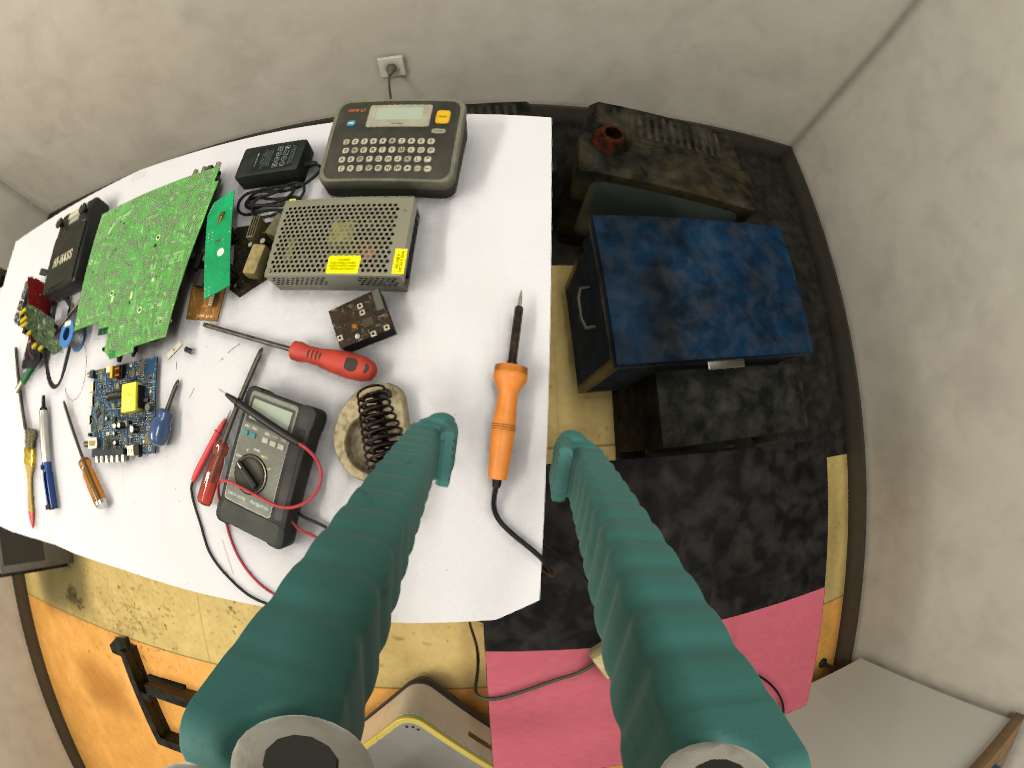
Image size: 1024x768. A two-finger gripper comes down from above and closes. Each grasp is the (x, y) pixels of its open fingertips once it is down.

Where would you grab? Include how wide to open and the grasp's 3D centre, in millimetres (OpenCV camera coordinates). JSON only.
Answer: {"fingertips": [[326, 337], [340, 391]], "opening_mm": 63, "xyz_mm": [-189, -21, 415]}

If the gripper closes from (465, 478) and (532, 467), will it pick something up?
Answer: Yes

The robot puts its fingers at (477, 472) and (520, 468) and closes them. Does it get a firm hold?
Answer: Yes

